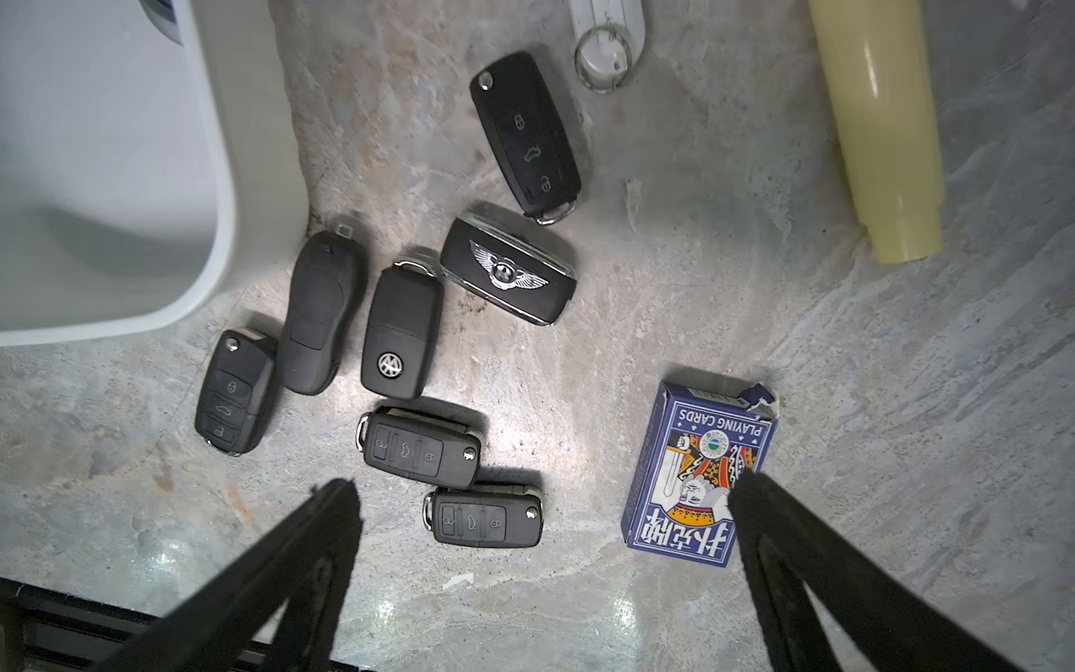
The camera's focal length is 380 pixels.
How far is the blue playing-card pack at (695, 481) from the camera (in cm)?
20.2
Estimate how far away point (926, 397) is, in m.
0.223
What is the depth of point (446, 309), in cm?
20.7
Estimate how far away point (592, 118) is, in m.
0.195
